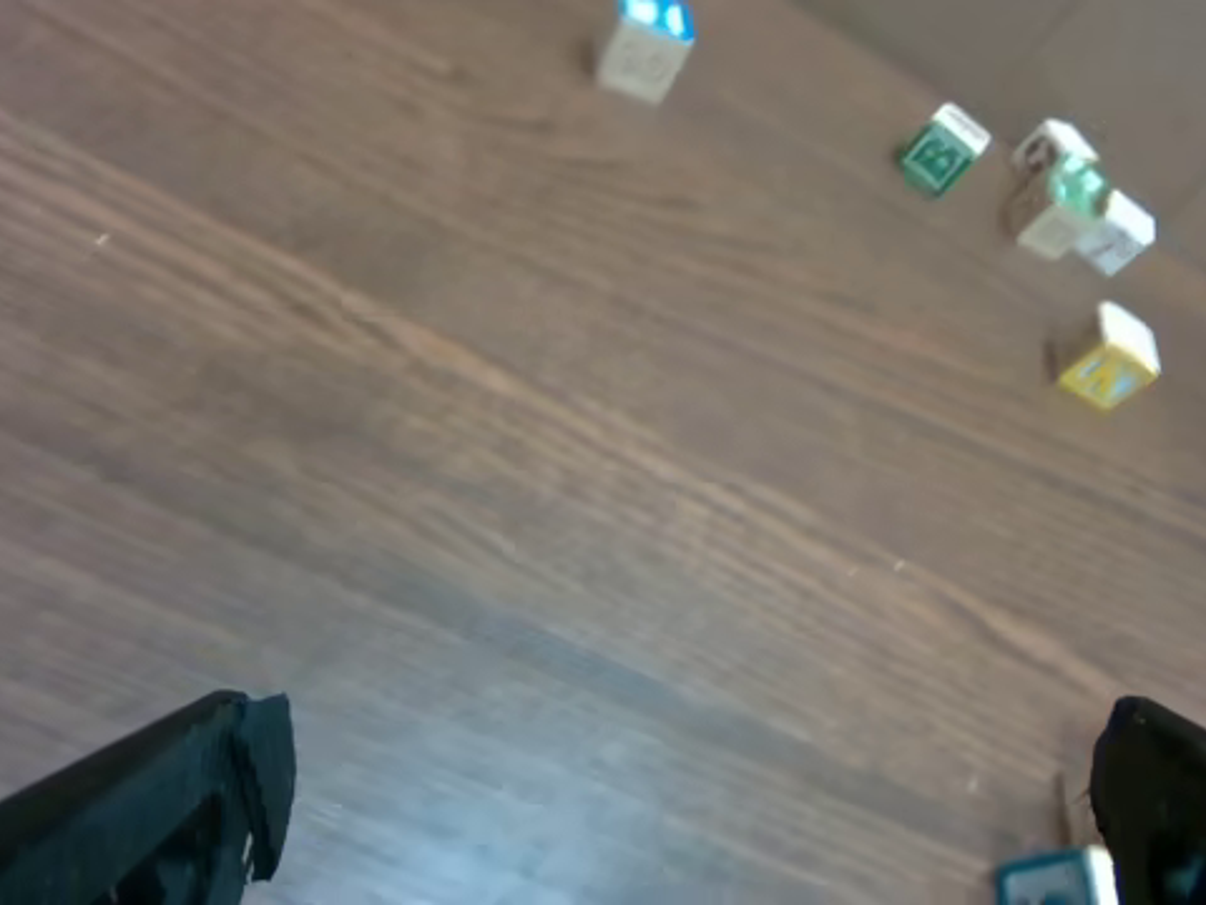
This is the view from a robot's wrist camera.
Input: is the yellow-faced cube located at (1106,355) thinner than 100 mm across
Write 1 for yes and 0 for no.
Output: 1
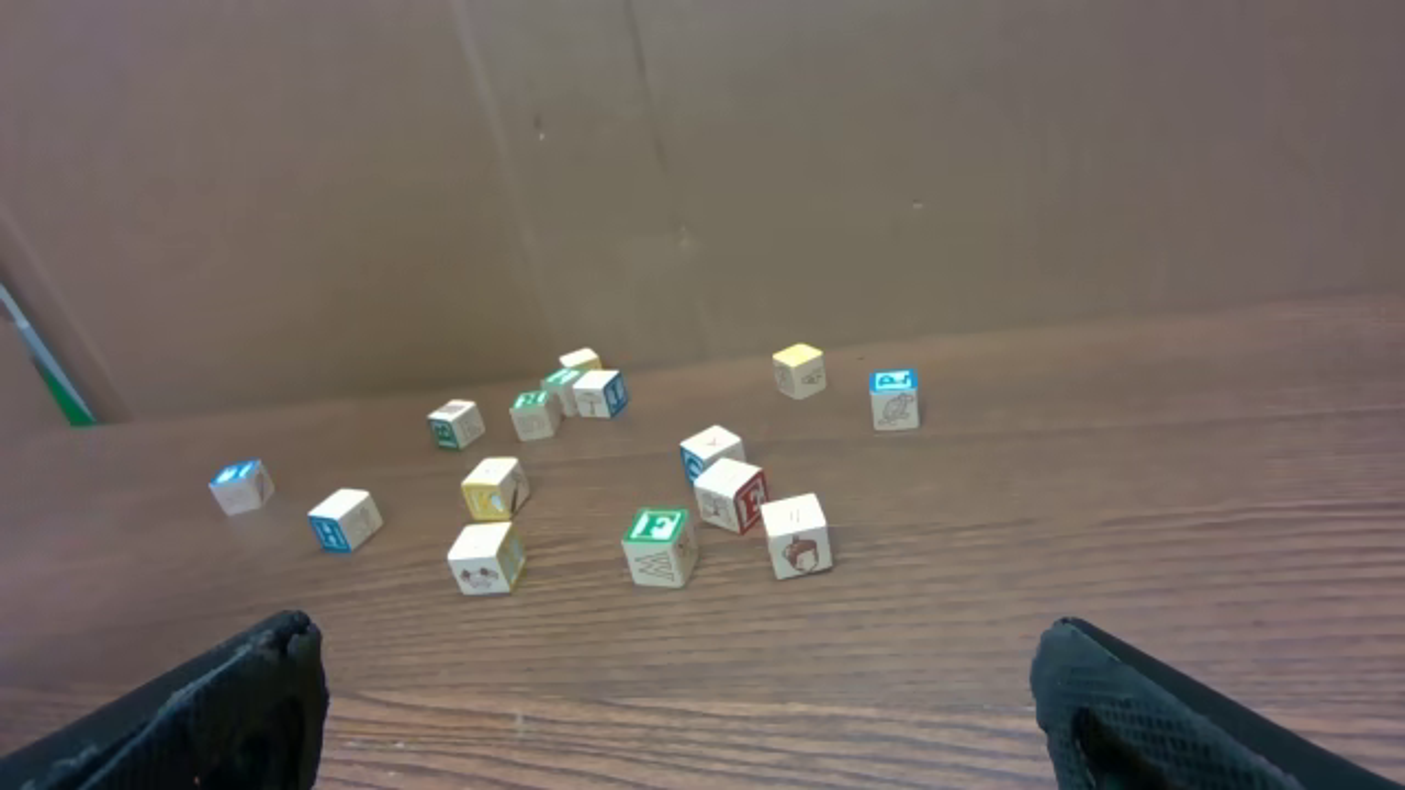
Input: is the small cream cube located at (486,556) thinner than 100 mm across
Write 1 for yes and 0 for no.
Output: 1
